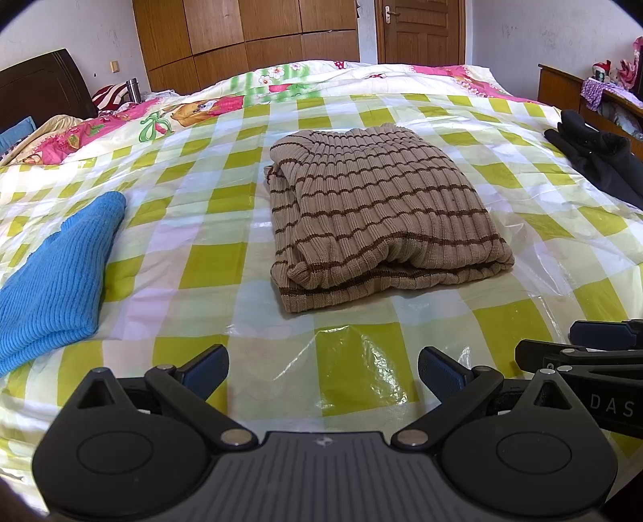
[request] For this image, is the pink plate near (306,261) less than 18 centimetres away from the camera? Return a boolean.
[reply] Not in the image.
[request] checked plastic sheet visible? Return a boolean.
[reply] True
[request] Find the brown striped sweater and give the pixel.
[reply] (382,217)
